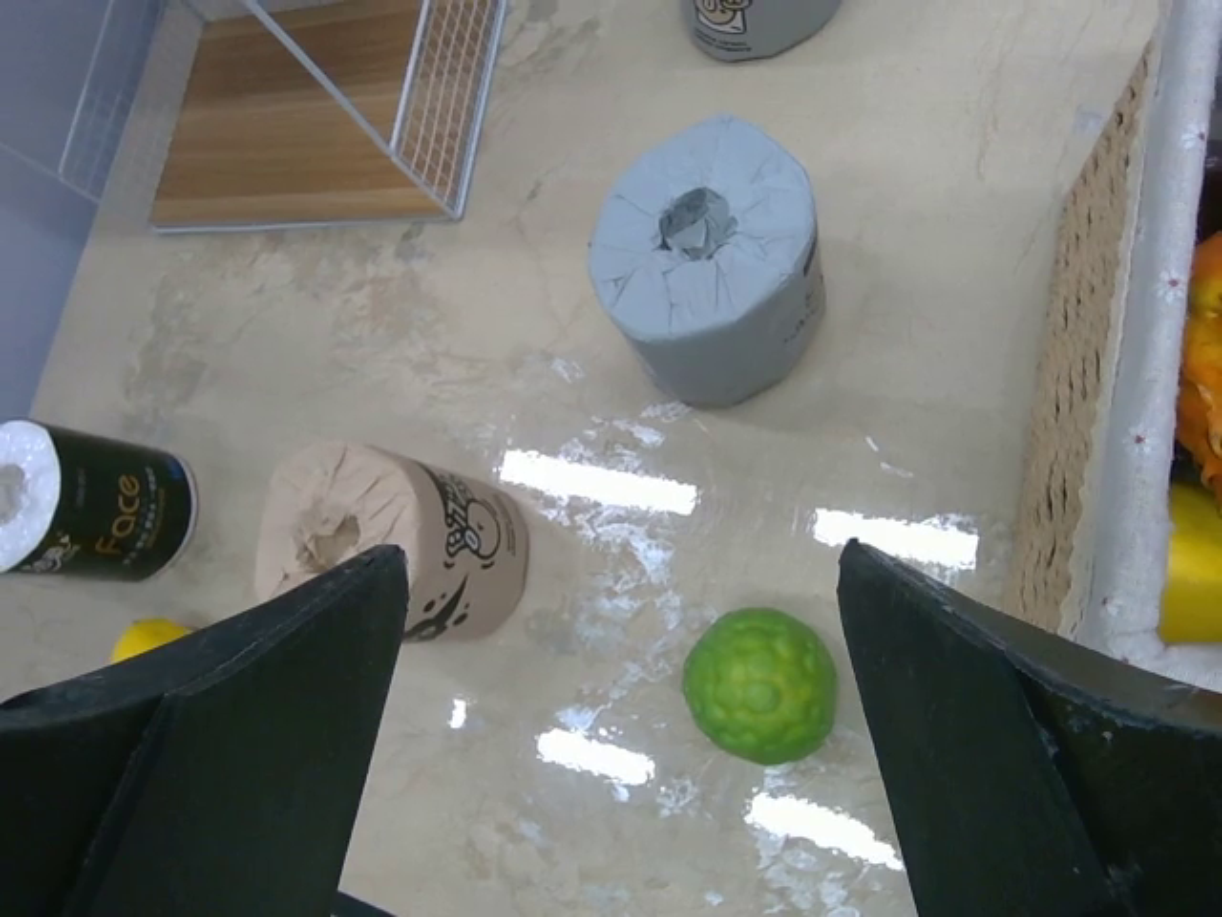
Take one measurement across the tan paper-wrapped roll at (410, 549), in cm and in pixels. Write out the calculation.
Real size: about 14.6 cm
Edge pixels: (266, 509), (523, 581)
Size in the image = sqrt((523 - 266)^2 + (581 - 509)^2) = 267 px
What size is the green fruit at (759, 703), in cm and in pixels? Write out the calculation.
Real size: about 7.1 cm
Edge pixels: (759, 608), (759, 763)
Size in the image = 763 - 608 = 155 px
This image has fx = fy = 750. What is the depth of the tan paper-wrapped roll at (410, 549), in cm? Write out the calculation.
Distance = focal length * real size / size in the image = 750 * 14.6 / 267 = 41.0 cm
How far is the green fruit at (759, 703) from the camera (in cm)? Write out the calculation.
Distance = focal length * real size / size in the image = 750 * 7.1 / 155 = 34.4 cm
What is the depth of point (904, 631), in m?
0.113
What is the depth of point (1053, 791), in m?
0.074
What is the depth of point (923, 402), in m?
0.407
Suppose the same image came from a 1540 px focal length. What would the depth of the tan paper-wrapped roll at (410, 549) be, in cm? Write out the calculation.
Distance = focal length * real size / size in the image = 1540 * 14.6 / 267 = 84.2 cm
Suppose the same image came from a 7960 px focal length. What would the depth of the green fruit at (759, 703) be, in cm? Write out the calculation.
Distance = focal length * real size / size in the image = 7960 * 7.1 / 155 = 364.6 cm
